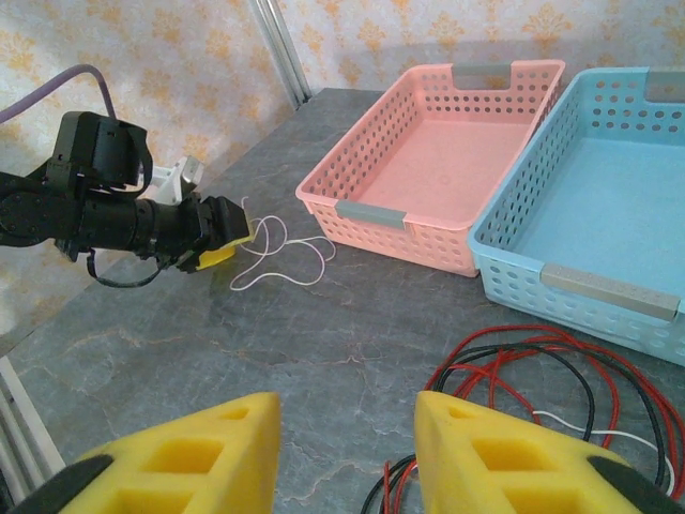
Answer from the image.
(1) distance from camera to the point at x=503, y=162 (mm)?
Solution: 514
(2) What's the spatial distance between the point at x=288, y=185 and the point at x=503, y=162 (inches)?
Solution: 12.1
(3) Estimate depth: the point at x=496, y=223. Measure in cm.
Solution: 36.7
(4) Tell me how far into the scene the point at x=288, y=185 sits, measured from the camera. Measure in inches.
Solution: 25.1
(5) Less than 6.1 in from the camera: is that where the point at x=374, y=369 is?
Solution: No.
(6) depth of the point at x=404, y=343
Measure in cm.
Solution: 38.8
